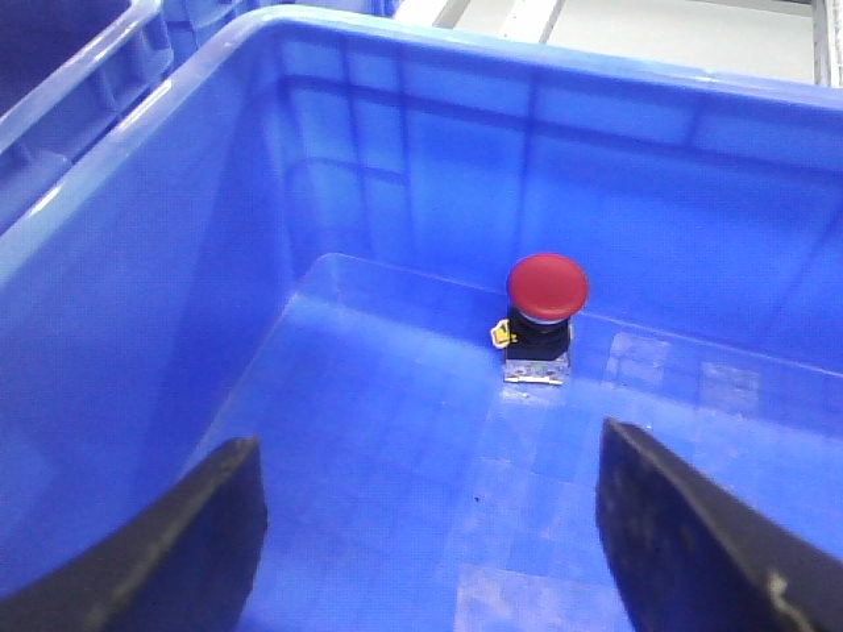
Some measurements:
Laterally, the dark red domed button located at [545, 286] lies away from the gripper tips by 5.7cm to the right.
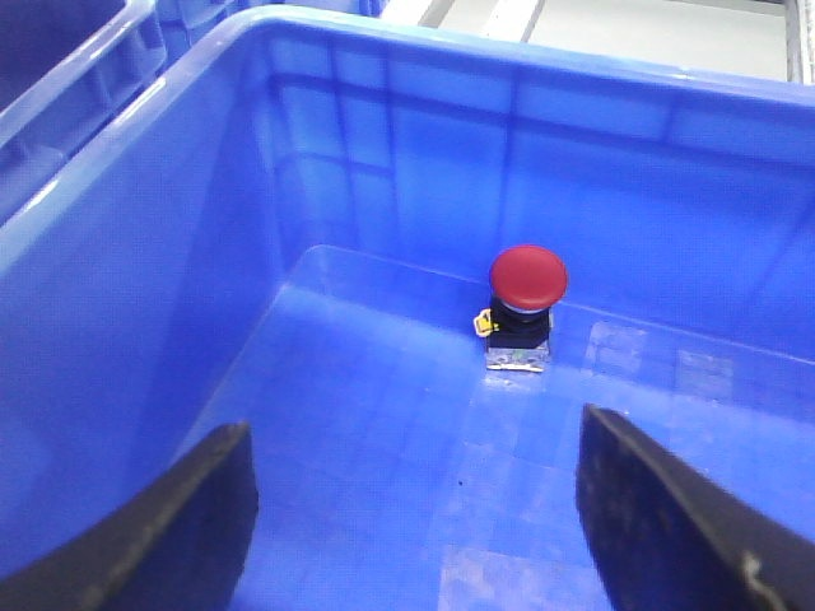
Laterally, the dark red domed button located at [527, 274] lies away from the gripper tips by 5.7cm to the right.
